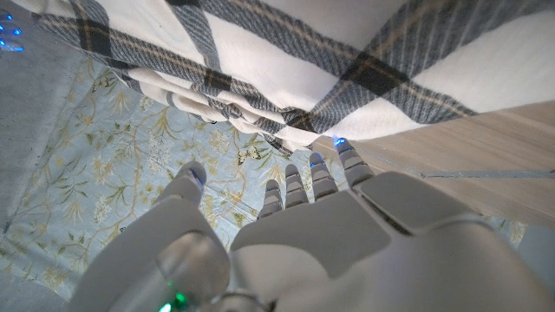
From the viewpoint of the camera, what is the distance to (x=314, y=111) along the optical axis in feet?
0.845

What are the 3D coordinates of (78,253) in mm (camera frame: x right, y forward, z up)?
(-743, 735, -324)

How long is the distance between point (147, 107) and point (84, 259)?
57.8 cm

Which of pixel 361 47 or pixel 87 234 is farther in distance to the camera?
pixel 87 234

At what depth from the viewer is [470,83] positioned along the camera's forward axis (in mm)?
116

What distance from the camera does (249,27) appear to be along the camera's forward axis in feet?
0.515

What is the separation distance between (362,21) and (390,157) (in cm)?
29.0

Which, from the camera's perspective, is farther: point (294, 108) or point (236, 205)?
point (236, 205)

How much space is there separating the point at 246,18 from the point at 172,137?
2.244ft

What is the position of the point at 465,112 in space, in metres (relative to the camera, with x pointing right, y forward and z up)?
(0.141, 0.142, 0.033)

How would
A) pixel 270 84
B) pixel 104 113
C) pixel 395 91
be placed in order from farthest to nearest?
pixel 104 113 → pixel 270 84 → pixel 395 91

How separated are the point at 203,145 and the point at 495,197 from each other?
0.738m

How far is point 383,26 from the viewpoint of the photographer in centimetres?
10.6

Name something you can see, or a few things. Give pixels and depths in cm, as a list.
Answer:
- scarf (348, 60): 14.3 cm

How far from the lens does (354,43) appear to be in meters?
0.126

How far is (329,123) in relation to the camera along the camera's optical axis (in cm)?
26.3

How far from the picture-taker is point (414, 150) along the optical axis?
0.868 feet

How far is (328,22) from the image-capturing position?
0.391ft
